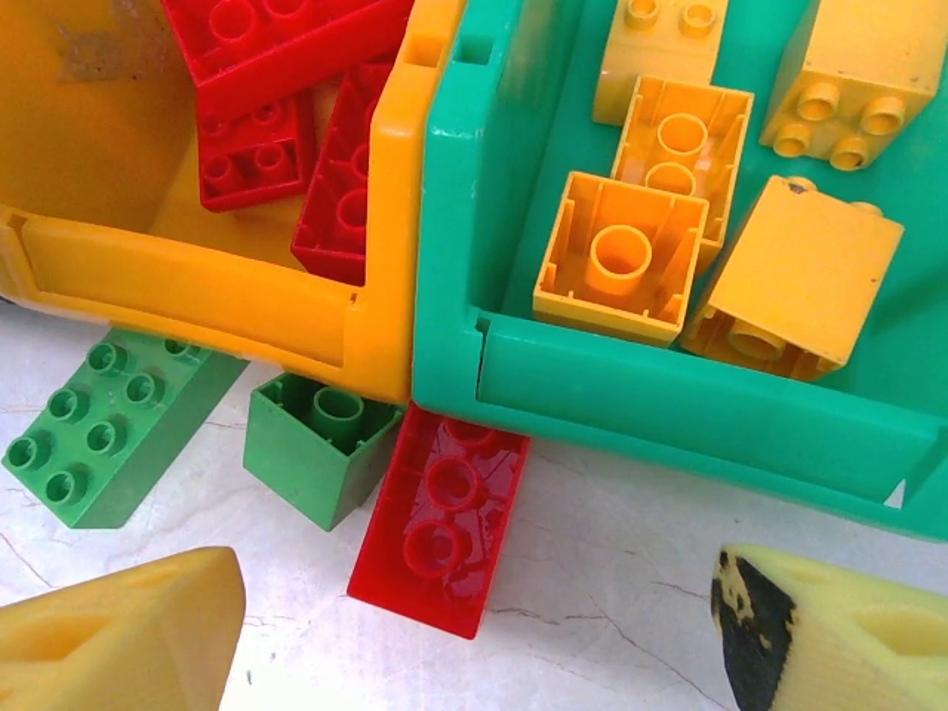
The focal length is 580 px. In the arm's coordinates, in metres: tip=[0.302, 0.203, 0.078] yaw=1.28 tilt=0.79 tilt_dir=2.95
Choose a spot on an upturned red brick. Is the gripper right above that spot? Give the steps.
Upturned red brick: pixel (440, 519)
Going straight down, the gripper lands at: (494, 569)
Offset right in the picture ≈ -0.013 m
Offset up in the picture ≈ 0.012 m
Picture right, in the arm's axes = (cos(yaw), sin(yaw)) = (cos(1.28), sin(1.28)) = (0.287, 0.958)
Picture up, in the arm's axes = (-sin(yaw), cos(yaw)) = (-0.958, 0.287)
Move = offset right × picture right + offset up × picture up = -0.013 × (0.287, 0.958) + 0.012 × (-0.958, 0.287) = (-0.015, -0.009) m
Target = tip + move = (0.302, 0.203) + (-0.015, -0.009) = (0.287, 0.194) m
Distance to move = √((-0.015)² + (-0.009)²) = 0.017 m
Lined up (within 0.02 m)? 0.017 < 0.02, so yes
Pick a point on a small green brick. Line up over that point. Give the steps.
Small green brick: pixel (319, 446)
Going straight down, the gripper lands at: (494, 569)
Offset right in the picture ≈ -0.040 m
Offset up in the picture ≈ 0.029 m
Picture right, in the arm's axes = (cos(yaw), sin(yaw)) = (cos(1.28), sin(1.28)) = (0.287, 0.958)
Picture up, in the arm's axes = (-sin(yaw), cos(yaw)) = (-0.958, 0.287)
Move = offset right × picture right + offset up × picture up = -0.040 × (0.287, 0.958) + 0.029 × (-0.958, 0.287) = (-0.039, -0.030) m
Target = tip + move = (0.302, 0.203) + (-0.039, -0.030) = (0.263, 0.173) m
Distance to move = √((-0.039)² + (-0.030)²) = 0.049 m
Lined up to begin with (within 0.02 m)? 0.049 ≥ 0.02, so no
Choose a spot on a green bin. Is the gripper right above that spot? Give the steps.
Green bin: pixel (667, 391)
Going straight down, the gripper lands at: (494, 569)
Offset right in the picture ≈ 0.038 m
Offset up in the picture ≈ 0.036 m
Picture right, in the arm's axes = (cos(yaw), sin(yaw)) = (cos(1.28), sin(1.28)) = (0.287, 0.958)
Picture up, in the arm's axes = (-sin(yaw), cos(yaw)) = (-0.958, 0.287)
Move = offset right × picture right + offset up × picture up = 0.038 × (0.287, 0.958) + 0.036 × (-0.958, 0.287) = (-0.024, 0.047) m
Target = tip + move = (0.302, 0.203) + (-0.024, 0.047) = (0.278, 0.250) m
Distance to move = √((-0.024)² + 0.047²) = 0.053 m
Lined up (within 0.02 m)? 0.053 ≥ 0.02, so no
